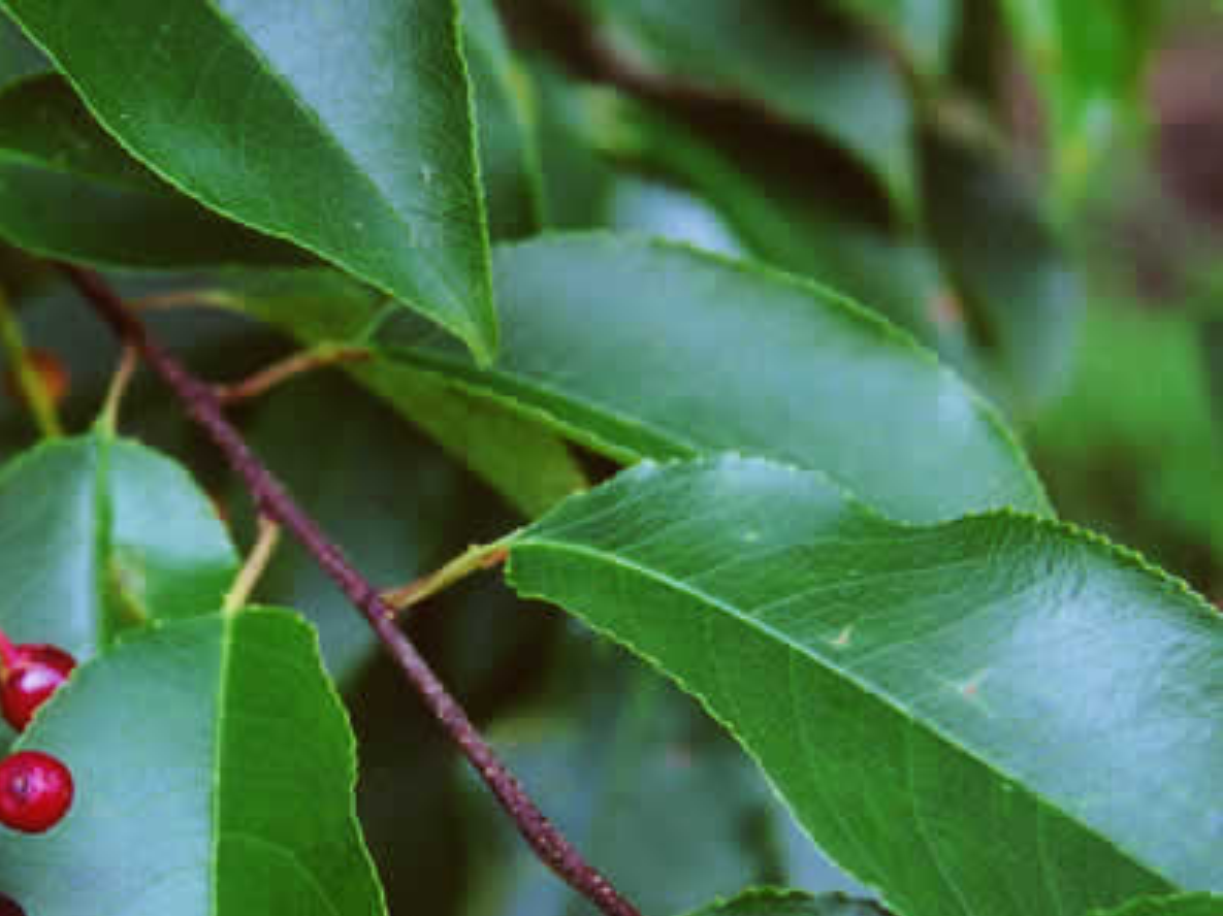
Prompt: I want to know how far the cluster of cherries at (23, 682) is from the camera.
a) 46.8 cm
b) 21.8 cm
c) 4.8 cm
d) 10.2 cm
Response: b

Prompt: Tell me the distance from the camera to the green leaf at (729, 372).
a) 24.1 cm
b) 11.7 cm
Response: a

Prompt: Could you figure out which of the point at (47, 620) and the point at (834, 713) is farther away?
a) the point at (47, 620)
b) the point at (834, 713)
Response: a

Prompt: Is the point at (193, 886) more distant from the camera than 45 cm?
a) Yes
b) No
Response: b

Prompt: Please report the distance between the lens and the point at (763, 673).
a) 20.4 cm
b) 6.9 cm
c) 11.9 cm
Response: a

Prompt: How far are the green leaf at (729, 372) and the cluster of cherries at (23, 682) from each other?
a) 5.3 cm
b) 7.6 cm
Response: b

